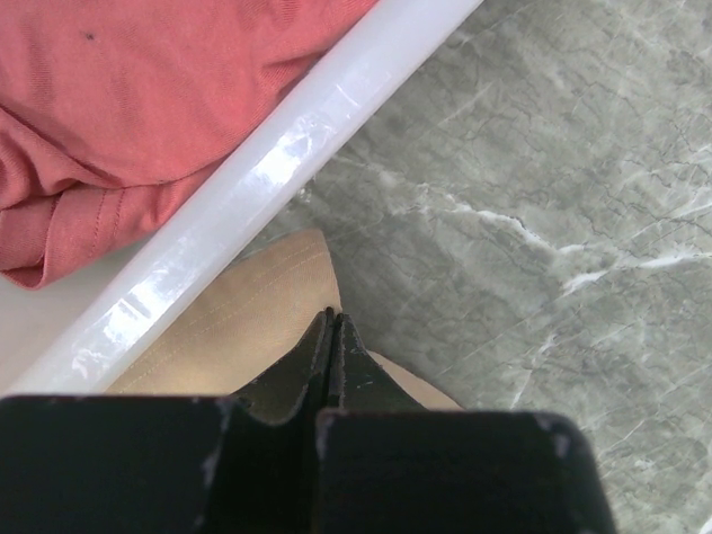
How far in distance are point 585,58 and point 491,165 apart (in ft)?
0.203

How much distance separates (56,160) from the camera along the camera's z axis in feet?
0.470

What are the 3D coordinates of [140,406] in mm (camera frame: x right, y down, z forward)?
(-17, 11, 33)

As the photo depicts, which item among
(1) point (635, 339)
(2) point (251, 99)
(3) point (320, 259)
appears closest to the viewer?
(2) point (251, 99)

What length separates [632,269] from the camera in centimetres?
20.3

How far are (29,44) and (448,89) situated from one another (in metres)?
0.155

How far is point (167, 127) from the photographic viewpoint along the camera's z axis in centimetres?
15.7

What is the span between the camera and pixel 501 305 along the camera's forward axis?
200 mm

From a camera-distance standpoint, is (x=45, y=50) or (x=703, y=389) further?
(x=703, y=389)

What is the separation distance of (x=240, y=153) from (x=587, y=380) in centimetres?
19.4

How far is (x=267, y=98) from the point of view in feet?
0.451

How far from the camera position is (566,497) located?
0.029 meters

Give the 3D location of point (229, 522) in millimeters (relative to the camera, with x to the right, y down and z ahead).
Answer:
(-11, 23, 39)

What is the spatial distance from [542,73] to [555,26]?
0.068 ft

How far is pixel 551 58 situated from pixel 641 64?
0.042 m

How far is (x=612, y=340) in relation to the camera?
0.206 m

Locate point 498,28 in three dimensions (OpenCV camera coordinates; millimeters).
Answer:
(61, -102, 188)

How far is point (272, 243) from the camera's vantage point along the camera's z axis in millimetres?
188

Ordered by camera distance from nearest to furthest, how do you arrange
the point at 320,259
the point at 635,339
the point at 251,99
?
the point at 251,99, the point at 320,259, the point at 635,339

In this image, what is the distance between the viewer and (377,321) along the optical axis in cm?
19.6

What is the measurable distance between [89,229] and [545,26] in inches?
7.87

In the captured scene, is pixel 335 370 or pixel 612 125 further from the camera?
pixel 612 125

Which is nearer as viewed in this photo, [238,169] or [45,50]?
[238,169]
